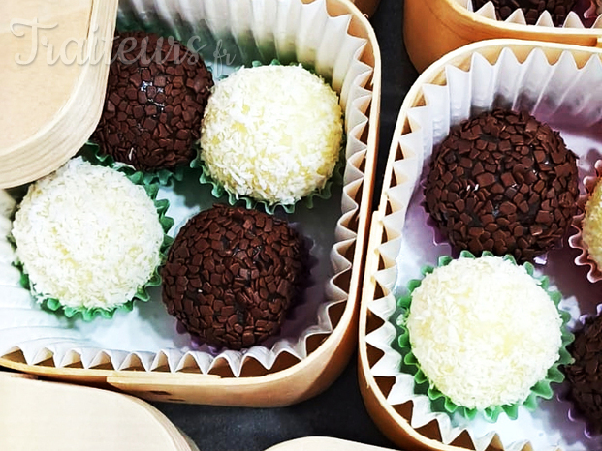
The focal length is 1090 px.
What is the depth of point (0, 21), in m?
0.216
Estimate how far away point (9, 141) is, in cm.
21.0
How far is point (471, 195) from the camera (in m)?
0.219
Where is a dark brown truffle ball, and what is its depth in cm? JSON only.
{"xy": [502, 185], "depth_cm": 21.7}
